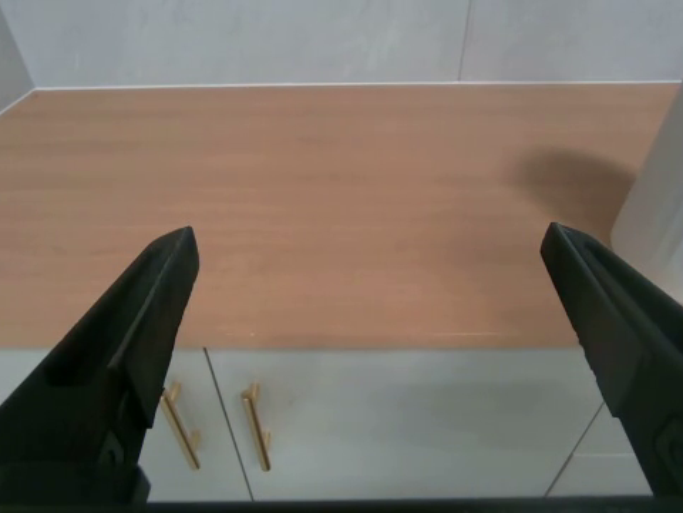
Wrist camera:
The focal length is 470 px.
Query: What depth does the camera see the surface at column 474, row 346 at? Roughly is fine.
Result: Approx. 0.39 meters.
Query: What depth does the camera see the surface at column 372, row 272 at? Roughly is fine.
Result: Approx. 0.45 meters.
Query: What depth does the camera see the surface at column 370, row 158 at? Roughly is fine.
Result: Approx. 0.63 meters.
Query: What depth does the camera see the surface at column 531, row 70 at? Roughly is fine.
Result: Approx. 0.83 meters.
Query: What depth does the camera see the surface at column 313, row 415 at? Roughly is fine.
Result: Approx. 0.47 meters.
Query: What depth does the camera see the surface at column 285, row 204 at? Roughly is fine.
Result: Approx. 0.55 meters.
